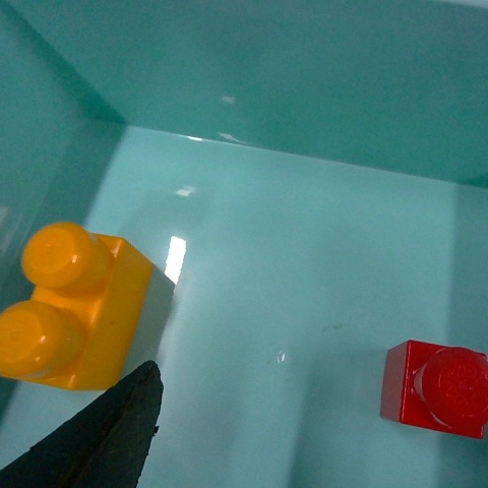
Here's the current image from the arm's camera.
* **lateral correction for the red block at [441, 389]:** right
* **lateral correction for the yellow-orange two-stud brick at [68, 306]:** left
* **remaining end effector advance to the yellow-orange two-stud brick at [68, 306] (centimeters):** 4.6
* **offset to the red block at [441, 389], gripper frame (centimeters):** 3.7 to the right / 3.3 down / 1.5 forward
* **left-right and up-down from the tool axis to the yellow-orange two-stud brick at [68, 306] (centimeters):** 9.6 to the left / 2.4 down
